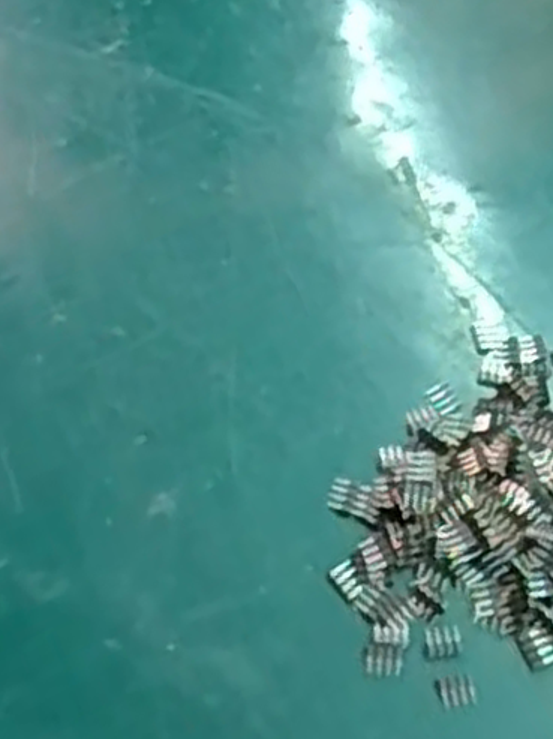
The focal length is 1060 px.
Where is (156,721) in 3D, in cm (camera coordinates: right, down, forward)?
(-3.1, 9.0, 28.1)

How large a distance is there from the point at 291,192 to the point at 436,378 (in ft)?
0.27

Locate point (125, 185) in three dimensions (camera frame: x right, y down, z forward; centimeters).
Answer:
(-5.1, -6.2, 35.5)

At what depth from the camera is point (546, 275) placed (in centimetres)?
34.5

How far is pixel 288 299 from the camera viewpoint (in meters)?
0.34

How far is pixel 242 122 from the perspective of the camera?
0.37 metres

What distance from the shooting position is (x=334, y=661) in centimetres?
28.8

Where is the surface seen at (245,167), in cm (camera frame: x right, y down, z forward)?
(-1.1, -7.0, 36.2)

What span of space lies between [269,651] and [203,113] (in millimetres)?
185

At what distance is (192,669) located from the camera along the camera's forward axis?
0.941ft

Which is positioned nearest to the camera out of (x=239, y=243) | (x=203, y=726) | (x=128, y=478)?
(x=203, y=726)

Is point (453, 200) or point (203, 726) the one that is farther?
point (453, 200)

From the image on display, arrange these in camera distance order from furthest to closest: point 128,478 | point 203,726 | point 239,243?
point 239,243 > point 128,478 > point 203,726

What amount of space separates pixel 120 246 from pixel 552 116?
16.2 centimetres

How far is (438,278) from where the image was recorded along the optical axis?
0.34 metres

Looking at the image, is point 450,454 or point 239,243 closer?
point 450,454

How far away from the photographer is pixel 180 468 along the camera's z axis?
12.27 inches

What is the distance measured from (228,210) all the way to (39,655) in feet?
0.50

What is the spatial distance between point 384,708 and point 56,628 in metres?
0.09

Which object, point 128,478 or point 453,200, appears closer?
point 128,478

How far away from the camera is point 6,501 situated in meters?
0.30

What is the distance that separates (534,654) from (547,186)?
158 mm

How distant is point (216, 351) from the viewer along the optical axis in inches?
12.93
